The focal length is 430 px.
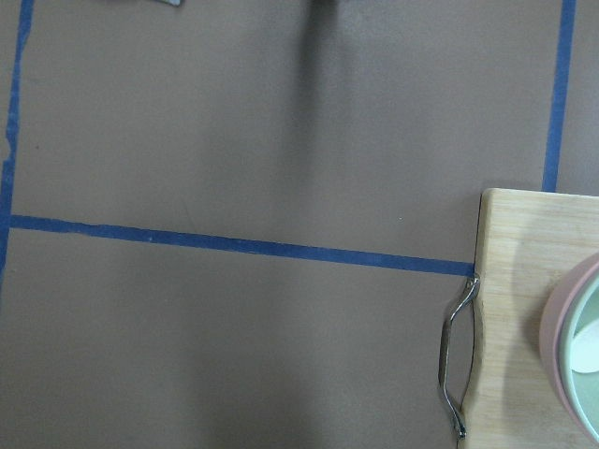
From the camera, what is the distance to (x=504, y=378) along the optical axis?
0.30 meters

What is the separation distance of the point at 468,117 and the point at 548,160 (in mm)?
66

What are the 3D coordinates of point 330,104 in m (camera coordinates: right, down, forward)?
(0.022, -0.088, 0.320)

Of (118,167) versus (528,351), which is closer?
(528,351)

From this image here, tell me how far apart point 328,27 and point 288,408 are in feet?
0.93

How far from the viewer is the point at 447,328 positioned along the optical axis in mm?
317

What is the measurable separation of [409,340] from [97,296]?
0.769 ft

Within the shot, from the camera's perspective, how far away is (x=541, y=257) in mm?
300

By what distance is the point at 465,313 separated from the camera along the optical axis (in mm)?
316

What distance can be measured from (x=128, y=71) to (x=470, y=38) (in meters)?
0.25

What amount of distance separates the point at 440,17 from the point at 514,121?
94 millimetres

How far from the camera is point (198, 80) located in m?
0.32

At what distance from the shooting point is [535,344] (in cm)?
30.0

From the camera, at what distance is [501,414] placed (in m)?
0.30

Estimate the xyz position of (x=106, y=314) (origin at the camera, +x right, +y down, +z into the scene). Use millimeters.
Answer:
(-146, 69, 324)

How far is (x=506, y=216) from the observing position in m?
0.30

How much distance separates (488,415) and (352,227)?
16.2 cm

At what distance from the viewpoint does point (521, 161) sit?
0.32 meters

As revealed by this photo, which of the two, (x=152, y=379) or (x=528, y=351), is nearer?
(x=528, y=351)

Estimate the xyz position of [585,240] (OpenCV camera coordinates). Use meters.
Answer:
(0.197, 0.012, 0.299)
